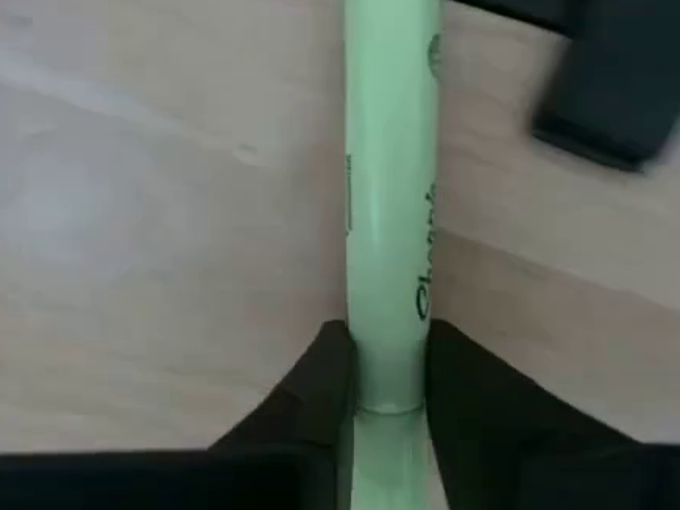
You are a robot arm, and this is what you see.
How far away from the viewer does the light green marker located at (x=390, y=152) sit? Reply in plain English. Looking through the camera, the light green marker located at (x=390, y=152) is about 8.8 centimeters away.
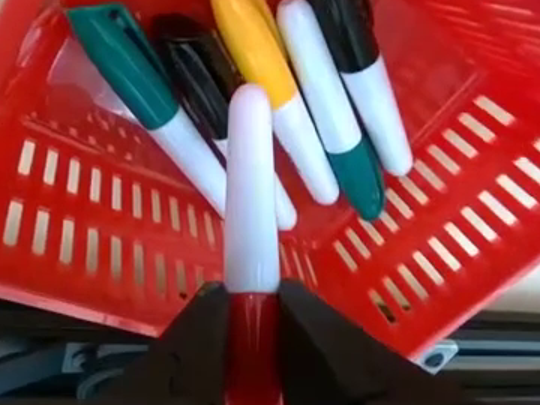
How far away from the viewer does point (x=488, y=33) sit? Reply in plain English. Looking through the camera, point (x=488, y=33) is about 13.8 centimeters away.
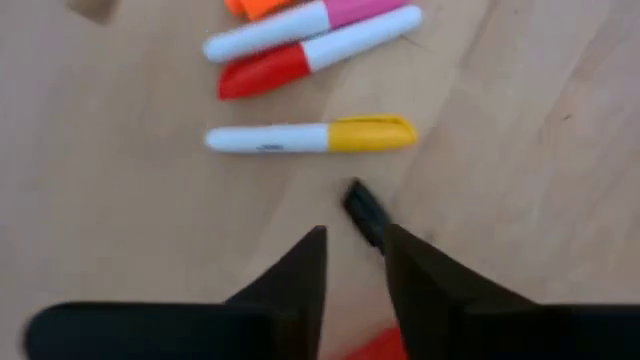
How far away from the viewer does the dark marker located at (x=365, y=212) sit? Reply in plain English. Looking through the camera, the dark marker located at (x=365, y=212) is about 14.0 centimeters away.
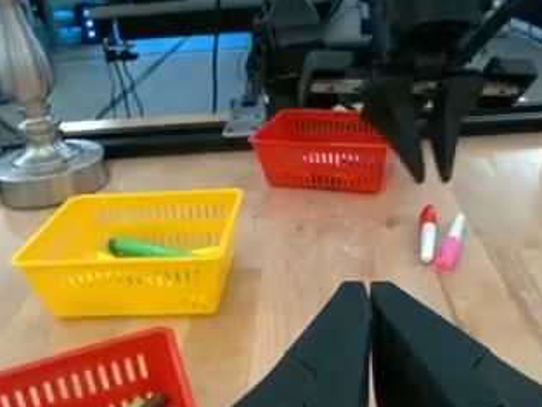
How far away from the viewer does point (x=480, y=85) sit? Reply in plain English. Looking through the camera, point (x=480, y=85) is about 42.0 centimeters away.
